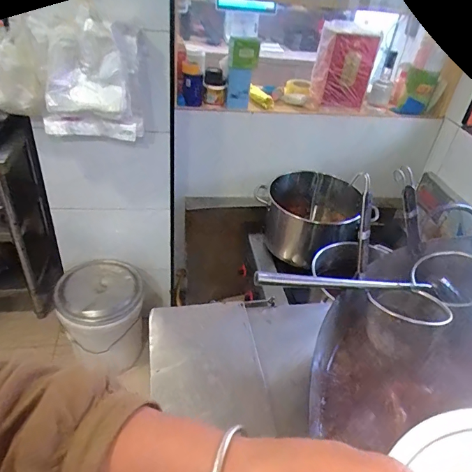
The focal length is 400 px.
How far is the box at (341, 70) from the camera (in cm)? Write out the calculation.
Edges: (353, 21), (333, 107)
Physical span ≈ 34.9 cm
Apparent span = sqrt((353 - 333)^2 + (107 - 21)^2) = 88 px
Depth = focal length * physical span / apparent span = 400 * 34.9 / 88 = 158.6 cm
